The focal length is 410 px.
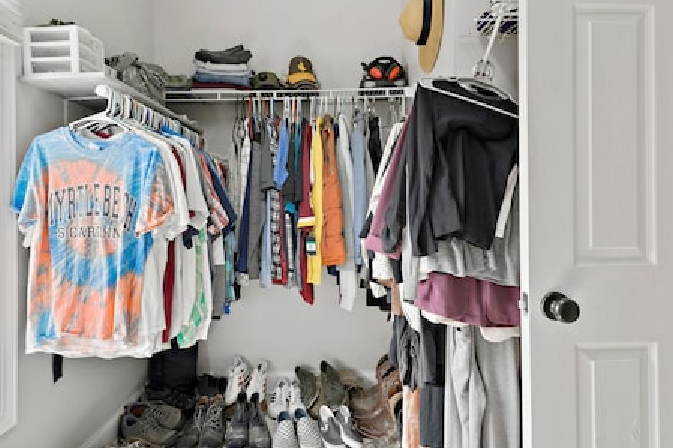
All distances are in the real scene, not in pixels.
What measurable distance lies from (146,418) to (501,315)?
1.80 metres

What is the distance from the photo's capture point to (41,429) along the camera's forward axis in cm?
152

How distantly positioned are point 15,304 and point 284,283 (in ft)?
3.55

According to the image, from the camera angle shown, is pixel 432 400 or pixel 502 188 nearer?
pixel 502 188

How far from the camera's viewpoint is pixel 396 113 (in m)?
2.45

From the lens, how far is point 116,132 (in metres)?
1.56

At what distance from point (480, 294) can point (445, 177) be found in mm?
332

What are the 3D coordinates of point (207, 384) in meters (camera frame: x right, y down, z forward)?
(-0.75, 0.93, 2.39)

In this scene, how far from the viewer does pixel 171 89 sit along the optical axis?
219cm

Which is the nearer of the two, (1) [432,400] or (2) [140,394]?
(1) [432,400]

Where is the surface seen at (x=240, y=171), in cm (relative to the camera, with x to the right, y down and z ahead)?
(-51, -28, 213)

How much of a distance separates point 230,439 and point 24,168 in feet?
4.81

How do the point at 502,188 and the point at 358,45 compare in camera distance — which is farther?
the point at 358,45

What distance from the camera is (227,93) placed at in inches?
86.6

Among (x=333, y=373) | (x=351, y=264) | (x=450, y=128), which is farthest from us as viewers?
(x=333, y=373)

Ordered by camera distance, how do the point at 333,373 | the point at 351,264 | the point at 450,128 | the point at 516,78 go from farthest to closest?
the point at 333,373 → the point at 351,264 → the point at 516,78 → the point at 450,128

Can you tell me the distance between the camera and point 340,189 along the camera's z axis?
2053 millimetres

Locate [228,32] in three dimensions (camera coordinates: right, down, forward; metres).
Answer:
(-0.68, -1.20, 2.50)

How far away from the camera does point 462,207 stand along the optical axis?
3.35 ft

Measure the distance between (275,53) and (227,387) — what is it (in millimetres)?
2025

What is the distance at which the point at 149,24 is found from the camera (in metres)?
2.41

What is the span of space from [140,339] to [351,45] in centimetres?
202

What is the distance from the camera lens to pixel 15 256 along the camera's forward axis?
1.37 metres
